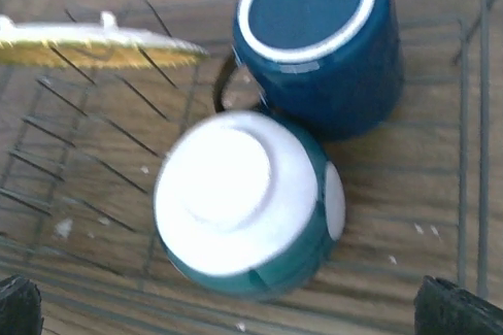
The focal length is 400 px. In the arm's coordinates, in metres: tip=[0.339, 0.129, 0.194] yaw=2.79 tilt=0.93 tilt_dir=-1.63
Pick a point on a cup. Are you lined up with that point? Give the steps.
Cup: pixel (249, 199)
Going straight down, the gripper lands at: (332, 327)
Error right in the image ≈ -0.023 m
Error up in the image ≈ 0.057 m
Image right, in the arm's axes = (cos(yaw), sin(yaw)) = (cos(2.79), sin(2.79)) = (-0.939, 0.344)
Image up, in the arm's axes = (-sin(yaw), cos(yaw)) = (-0.344, -0.939)
Move = error right * image right + error up * image up = -0.023 * (-0.939, 0.344) + 0.057 * (-0.344, -0.939) = (0.002, -0.061) m
Goal = tip + move = (0.339, 0.129) + (0.002, -0.061) = (0.341, 0.068) m
Length of the move = sqrt(0.002^2 + (-0.061)^2) = 0.061 m
Lined up (within 0.02 m)? 0.061 >= 0.02, so no
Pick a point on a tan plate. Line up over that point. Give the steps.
Tan plate: pixel (105, 44)
Going straight down, the gripper lands at: (332, 327)
Error right in the image ≈ -0.085 m
Error up in the image ≈ 0.135 m
Image right, in the arm's axes = (cos(yaw), sin(yaw)) = (cos(2.79), sin(2.79)) = (-0.939, 0.344)
Image up, in the arm's axes = (-sin(yaw), cos(yaw)) = (-0.344, -0.939)
Move = error right * image right + error up * image up = -0.085 * (-0.939, 0.344) + 0.135 * (-0.344, -0.939) = (0.033, -0.156) m
Goal = tip + move = (0.339, 0.129) + (0.033, -0.156) = (0.372, -0.027) m
Length of the move = sqrt(0.033^2 + (-0.156)^2) = 0.159 m
Lined up before the move (within 0.02 m)? 0.159 >= 0.02, so no
